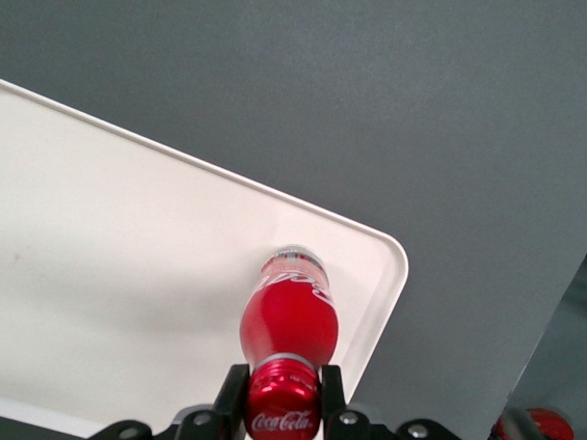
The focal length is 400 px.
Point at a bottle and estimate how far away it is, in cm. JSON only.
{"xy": [290, 317], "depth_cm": 17.9}
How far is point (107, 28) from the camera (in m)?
0.29
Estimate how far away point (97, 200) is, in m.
0.31
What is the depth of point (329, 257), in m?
0.34
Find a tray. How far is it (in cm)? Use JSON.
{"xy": [118, 249], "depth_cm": 32.1}
